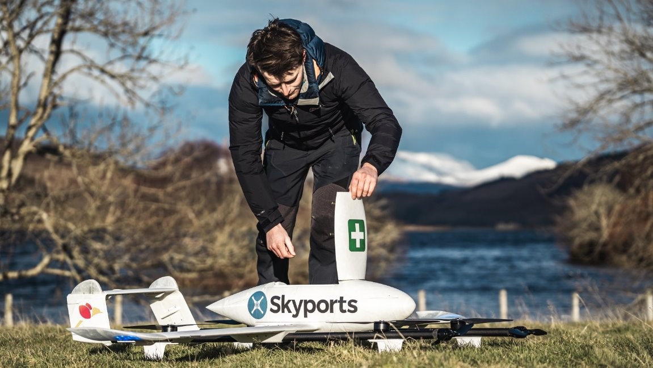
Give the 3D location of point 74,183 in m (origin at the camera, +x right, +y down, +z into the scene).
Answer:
(-7.64, -0.03, 20.09)

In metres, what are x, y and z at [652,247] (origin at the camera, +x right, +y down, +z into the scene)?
(8.37, 1.63, 17.05)

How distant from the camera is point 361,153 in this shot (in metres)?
5.77

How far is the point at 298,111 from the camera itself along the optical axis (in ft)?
17.0

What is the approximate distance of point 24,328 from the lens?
7121mm

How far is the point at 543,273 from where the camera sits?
207ft

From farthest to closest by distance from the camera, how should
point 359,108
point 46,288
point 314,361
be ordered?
point 46,288, point 359,108, point 314,361

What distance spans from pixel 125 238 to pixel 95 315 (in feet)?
51.6

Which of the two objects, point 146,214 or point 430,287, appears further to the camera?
point 430,287

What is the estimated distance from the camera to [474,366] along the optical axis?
154 inches

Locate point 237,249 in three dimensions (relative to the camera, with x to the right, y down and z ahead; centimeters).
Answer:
(-319, 236, 2391)

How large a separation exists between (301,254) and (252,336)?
27955 millimetres

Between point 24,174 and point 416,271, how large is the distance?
167ft

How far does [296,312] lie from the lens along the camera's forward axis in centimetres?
494

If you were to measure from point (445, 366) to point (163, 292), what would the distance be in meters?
2.55

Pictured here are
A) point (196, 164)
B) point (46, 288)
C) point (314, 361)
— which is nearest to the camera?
point (314, 361)

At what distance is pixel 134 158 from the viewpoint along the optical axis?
61.8 ft

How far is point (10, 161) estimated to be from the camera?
18328 mm

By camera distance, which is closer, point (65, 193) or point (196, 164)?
point (65, 193)

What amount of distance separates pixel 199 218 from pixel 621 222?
1380 centimetres

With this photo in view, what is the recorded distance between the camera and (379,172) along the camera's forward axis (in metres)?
4.85

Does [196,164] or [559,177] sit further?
[196,164]

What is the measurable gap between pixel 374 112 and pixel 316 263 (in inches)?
53.1
